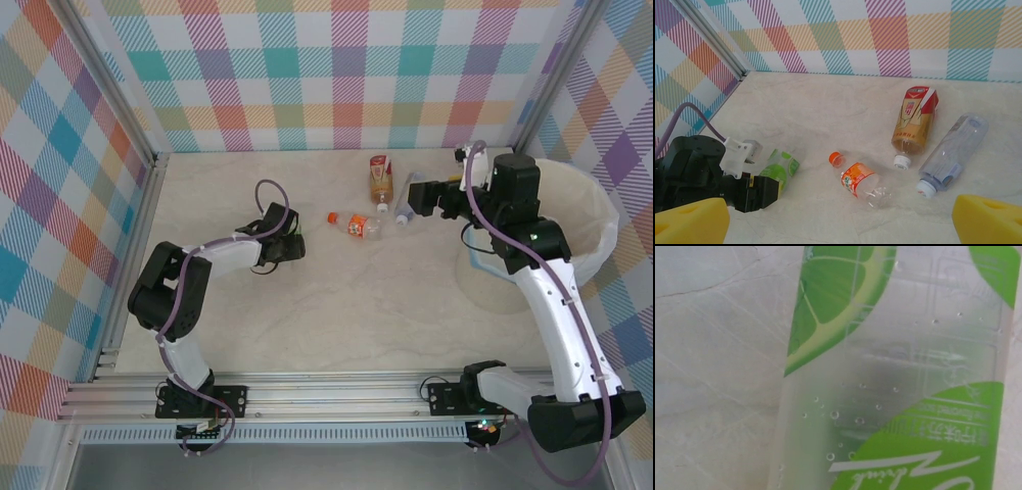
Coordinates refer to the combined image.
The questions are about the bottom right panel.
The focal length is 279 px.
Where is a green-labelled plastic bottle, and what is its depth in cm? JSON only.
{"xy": [888, 412], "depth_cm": 6.0}
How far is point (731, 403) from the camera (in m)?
0.11
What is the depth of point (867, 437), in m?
0.06
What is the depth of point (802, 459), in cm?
6.1
